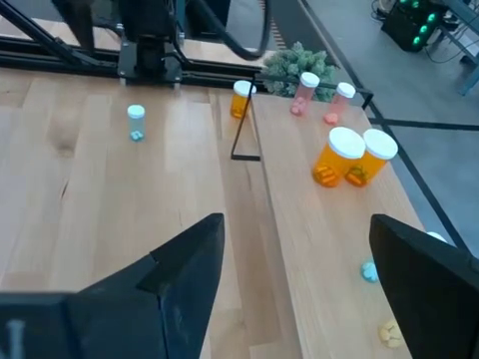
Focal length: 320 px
From the fingertips, the nearer of the orange medicine bottle near (343,150) and the pink-red bottle near (310,80) is the orange medicine bottle.
